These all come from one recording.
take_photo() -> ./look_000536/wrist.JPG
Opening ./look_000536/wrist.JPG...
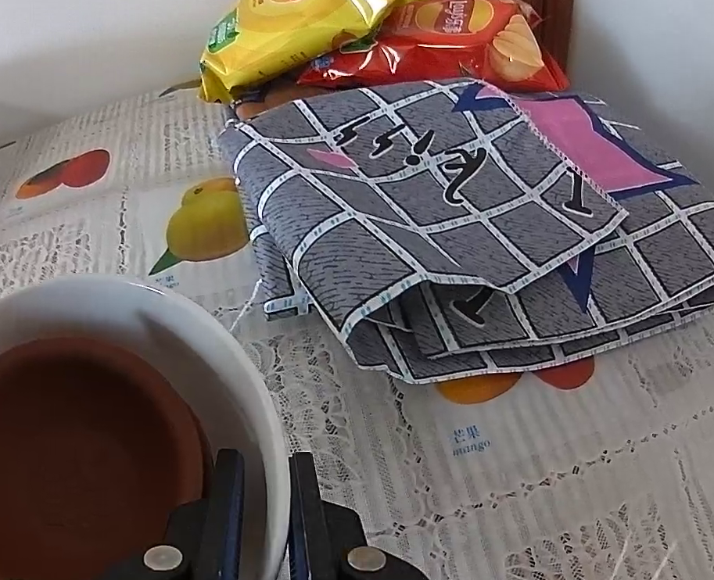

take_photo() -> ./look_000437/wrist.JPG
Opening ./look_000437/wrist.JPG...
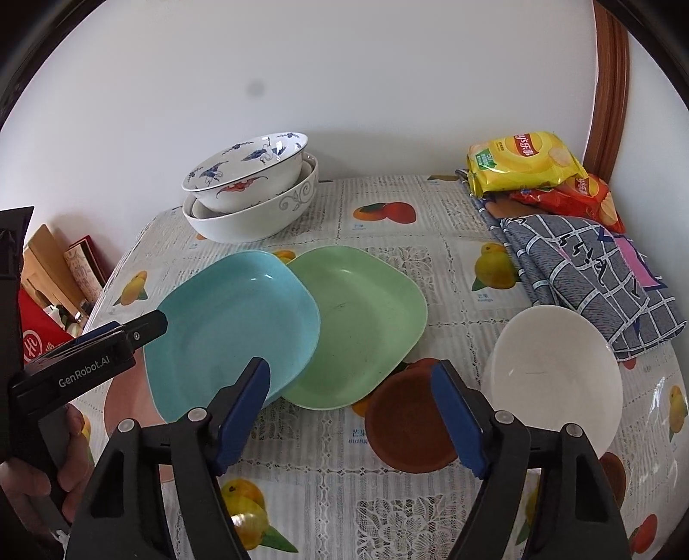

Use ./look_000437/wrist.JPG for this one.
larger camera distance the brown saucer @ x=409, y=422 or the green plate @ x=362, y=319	green plate
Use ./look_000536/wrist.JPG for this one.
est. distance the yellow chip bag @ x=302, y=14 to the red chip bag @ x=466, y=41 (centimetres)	11.6
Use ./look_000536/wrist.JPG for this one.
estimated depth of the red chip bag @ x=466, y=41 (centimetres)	30.7
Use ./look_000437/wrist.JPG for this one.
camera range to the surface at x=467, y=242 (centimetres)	29.2
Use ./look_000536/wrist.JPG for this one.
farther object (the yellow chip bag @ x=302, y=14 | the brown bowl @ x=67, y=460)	yellow chip bag
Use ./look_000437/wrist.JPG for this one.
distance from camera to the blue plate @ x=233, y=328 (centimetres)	20.8
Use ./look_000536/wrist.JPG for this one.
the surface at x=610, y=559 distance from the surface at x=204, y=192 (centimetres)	28.7
